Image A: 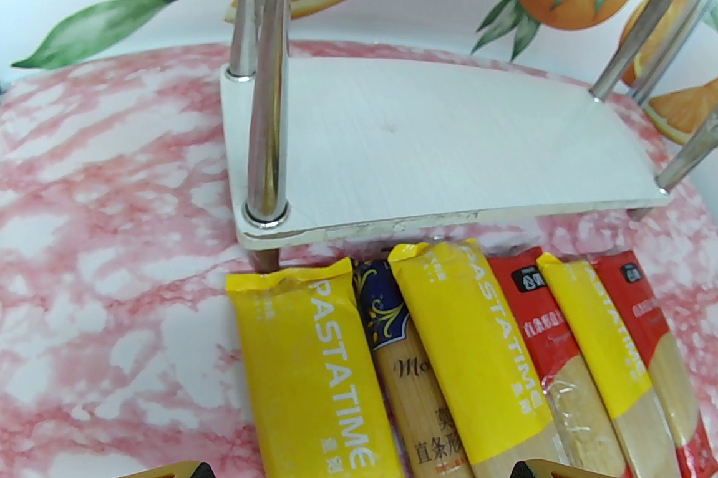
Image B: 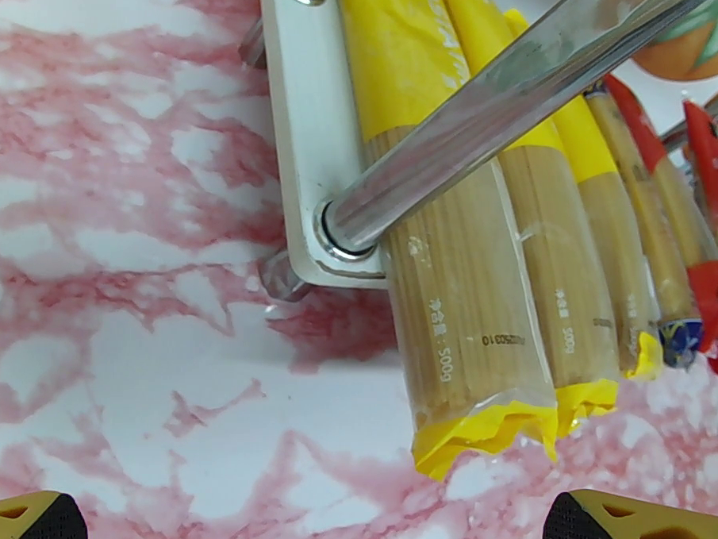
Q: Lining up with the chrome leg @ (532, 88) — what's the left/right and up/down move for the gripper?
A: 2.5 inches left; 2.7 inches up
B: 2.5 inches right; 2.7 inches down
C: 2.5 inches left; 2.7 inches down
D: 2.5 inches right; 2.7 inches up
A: D
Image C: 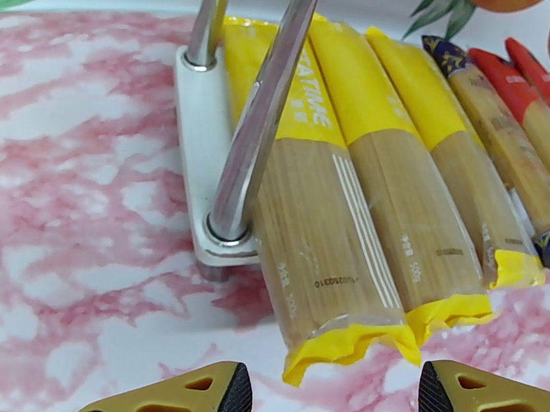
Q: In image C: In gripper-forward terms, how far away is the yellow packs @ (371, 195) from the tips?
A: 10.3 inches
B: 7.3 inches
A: B
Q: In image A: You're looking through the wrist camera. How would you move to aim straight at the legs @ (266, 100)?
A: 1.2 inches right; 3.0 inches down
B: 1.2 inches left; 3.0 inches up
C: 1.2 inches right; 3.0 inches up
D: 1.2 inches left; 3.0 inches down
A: B
